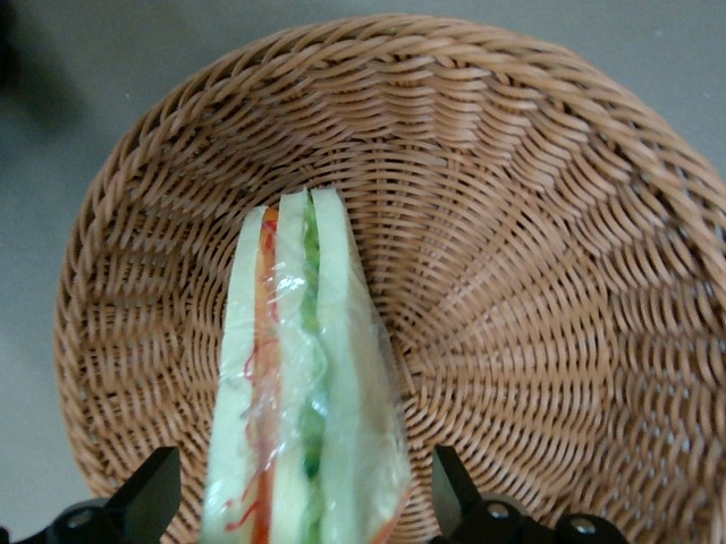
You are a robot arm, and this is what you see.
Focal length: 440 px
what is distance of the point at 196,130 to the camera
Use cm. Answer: 17.9 cm
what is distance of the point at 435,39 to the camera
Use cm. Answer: 14.9 cm
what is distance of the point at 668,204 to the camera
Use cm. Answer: 14.9 cm
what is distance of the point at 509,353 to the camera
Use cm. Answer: 20.4 cm
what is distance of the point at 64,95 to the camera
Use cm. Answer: 23.6 cm
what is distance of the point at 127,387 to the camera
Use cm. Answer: 22.0 cm
